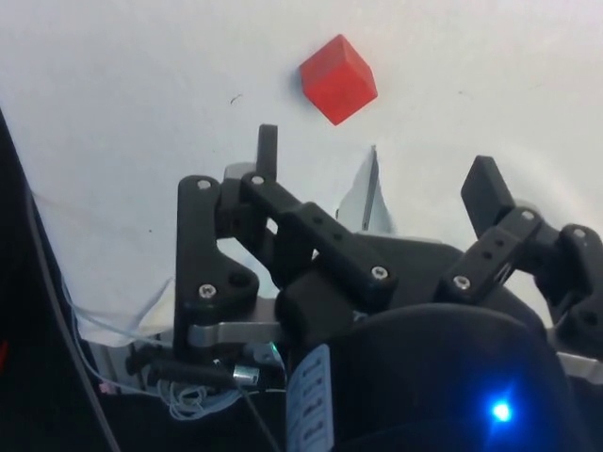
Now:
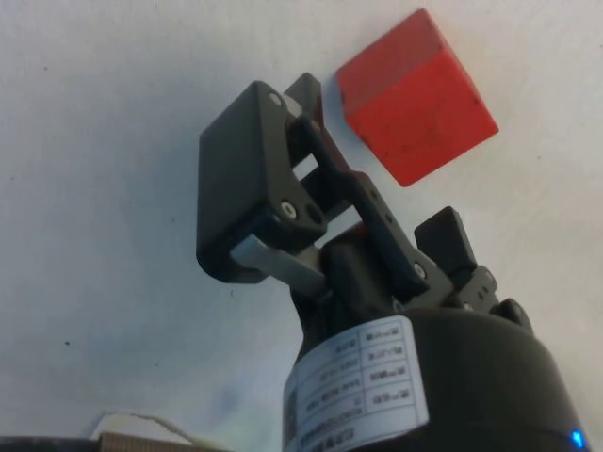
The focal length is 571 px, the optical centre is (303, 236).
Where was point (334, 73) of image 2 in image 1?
[298, 67]
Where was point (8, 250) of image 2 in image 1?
[119, 174]
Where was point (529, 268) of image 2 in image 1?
[418, 172]
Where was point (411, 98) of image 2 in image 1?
[332, 82]
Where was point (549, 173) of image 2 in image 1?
[419, 116]
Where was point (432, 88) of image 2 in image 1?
[342, 78]
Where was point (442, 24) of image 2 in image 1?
[351, 41]
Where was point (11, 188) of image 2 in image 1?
[124, 137]
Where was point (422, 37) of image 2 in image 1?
[337, 52]
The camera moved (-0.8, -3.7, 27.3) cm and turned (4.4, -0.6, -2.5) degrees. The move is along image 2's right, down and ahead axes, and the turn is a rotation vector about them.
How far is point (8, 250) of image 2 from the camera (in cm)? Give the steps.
Match in image 1: (119, 174)
Lens distortion: small
With the camera's turn undone = (119, 174) rotated by (-4.4, 0.6, 2.5) degrees = (129, 210)
Shift in x = 129 - 8 = 121 px
Pixels from centre = 129 - 303 = -174 px
Depth = (focal length * move right - pixels from centre * move ahead) / shift = (571 * (-0.8) - (-174) * 27.3) / 121 = (-456.8 - (-4750.2)) / 121 = 4293.4 / 121 = 35.5 cm
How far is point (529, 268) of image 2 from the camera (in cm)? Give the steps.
Match in image 1: (418, 172)
Lens distortion: small
With the camera's turn undone = (418, 172) rotated by (-4.4, 0.6, 2.5) degrees = (425, 221)
Shift in x = 425 - 529 = -104 px
Pixels from centre = 425 - 303 = 122 px
Depth = (focal length * move right - pixels from centre * move ahead) / shift = (571 * (-0.8) - 122 * 27.3) / (-104) = (-456.8 - 3330.6) / (-104) = -3787.4 / (-104) = 36.4 cm
